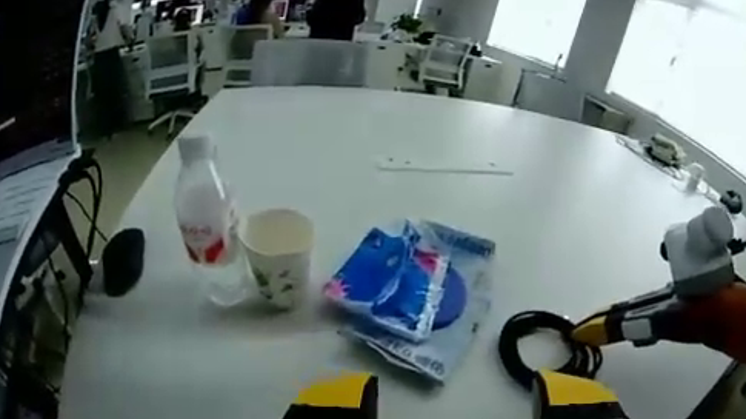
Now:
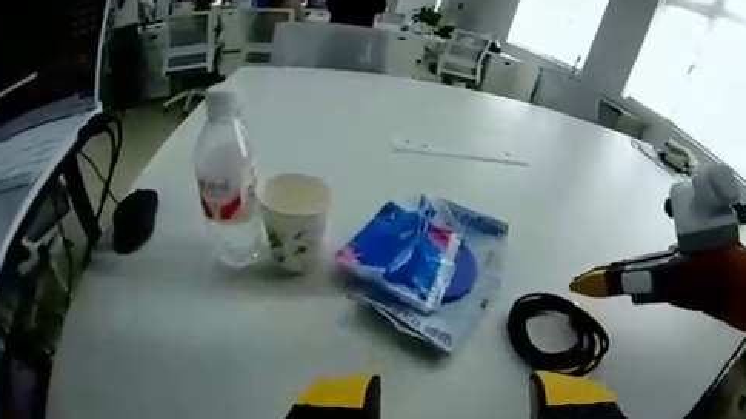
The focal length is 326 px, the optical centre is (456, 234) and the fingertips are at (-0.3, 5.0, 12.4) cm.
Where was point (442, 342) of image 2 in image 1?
[434, 371]
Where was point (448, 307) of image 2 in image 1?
[438, 334]
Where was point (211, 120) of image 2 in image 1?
[186, 165]
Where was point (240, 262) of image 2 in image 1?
[230, 301]
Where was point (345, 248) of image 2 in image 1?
[332, 280]
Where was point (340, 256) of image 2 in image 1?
[328, 289]
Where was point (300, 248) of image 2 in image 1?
[287, 286]
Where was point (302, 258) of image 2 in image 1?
[289, 294]
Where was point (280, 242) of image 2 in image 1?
[267, 281]
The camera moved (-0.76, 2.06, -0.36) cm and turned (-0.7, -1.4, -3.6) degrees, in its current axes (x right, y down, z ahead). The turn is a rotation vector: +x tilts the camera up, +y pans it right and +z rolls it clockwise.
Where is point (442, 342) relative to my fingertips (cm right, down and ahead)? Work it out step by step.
Same point in image 1: (434, 371)
Lens distortion: too large to triangulate
Depth by eye ≈ 26.3 cm
Right of the camera ≈ -1.1 cm
Down from the camera ≈ 9.1 cm
From the fingertips = (right, down, depth) - fingertips = (-1.1, 9.1, 26.3) - (-0.3, 5.0, 12.4) = (-0.8, 4.1, 13.9) cm
Is that point where the fingertips would close? no
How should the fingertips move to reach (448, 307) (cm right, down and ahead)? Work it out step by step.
Same point in image 1: (438, 334)
Lens distortion: too large to triangulate
Depth by eye ≈ 31.0 cm
Right of the camera ≈ -0.7 cm
Down from the camera ≈ 7.1 cm
From the fingertips = (right, down, depth) - fingertips = (-0.7, 7.1, 31.0) - (-0.3, 5.0, 12.4) = (-0.4, 2.1, 18.6) cm
Is that point where the fingertips would close? no
